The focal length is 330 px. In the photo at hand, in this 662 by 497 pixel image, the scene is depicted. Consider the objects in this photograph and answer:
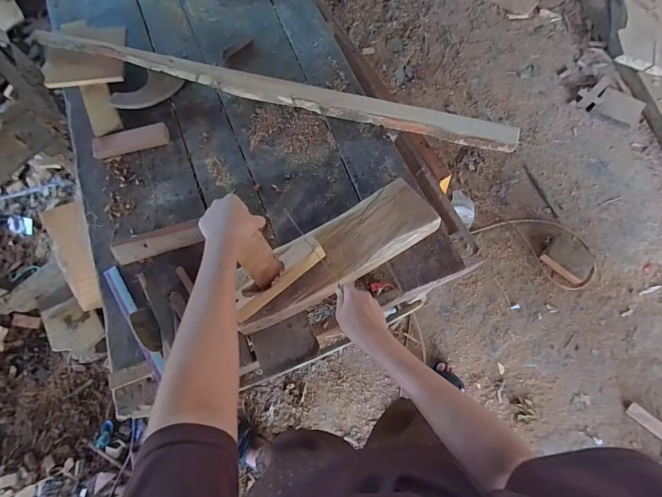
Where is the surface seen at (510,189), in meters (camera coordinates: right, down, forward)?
(0.871, -0.287, 1.584)

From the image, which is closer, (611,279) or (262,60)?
(262,60)

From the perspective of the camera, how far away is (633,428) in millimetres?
1230

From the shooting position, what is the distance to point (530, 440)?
123.0cm

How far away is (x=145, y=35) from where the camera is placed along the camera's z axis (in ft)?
3.347

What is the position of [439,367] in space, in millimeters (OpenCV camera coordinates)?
(418, 456, 1253)

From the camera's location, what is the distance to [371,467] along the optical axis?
0.418 m

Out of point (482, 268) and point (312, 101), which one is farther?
point (482, 268)

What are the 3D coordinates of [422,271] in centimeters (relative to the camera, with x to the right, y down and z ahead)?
(20.0, 5.0, 71.6)

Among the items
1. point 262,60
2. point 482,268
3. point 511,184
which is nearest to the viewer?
point 262,60

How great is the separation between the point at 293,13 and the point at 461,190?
1.045 m

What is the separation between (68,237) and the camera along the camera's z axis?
1321 millimetres

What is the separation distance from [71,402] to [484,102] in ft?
7.906

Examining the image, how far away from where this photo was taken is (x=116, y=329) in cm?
68.8

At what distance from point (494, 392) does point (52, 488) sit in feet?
5.584

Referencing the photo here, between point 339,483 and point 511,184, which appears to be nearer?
point 339,483

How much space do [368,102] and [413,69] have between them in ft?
4.291

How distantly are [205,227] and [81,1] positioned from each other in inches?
45.75

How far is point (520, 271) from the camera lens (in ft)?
4.652

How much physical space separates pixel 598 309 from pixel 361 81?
1.348 meters

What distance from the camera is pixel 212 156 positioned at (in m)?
0.847

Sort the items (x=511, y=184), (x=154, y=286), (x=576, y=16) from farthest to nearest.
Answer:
(x=576, y=16) → (x=511, y=184) → (x=154, y=286)

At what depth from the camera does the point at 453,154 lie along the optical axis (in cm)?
169.1
